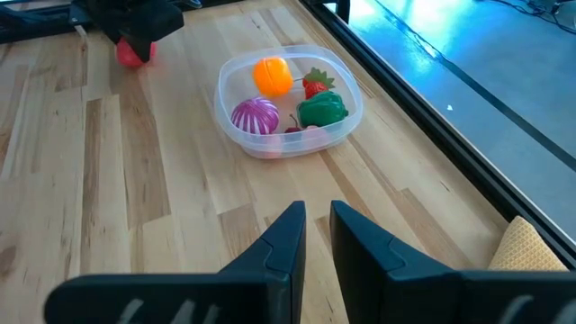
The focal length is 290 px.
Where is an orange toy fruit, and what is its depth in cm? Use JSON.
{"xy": [273, 76], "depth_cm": 37.5}
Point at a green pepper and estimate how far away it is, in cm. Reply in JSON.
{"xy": [322, 112], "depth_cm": 34.4}
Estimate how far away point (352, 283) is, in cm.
8.0
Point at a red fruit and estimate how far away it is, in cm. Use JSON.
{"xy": [315, 88], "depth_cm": 37.6}
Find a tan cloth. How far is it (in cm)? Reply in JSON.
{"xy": [525, 253], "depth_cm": 25.3}
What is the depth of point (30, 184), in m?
0.326
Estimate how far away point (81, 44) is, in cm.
50.3
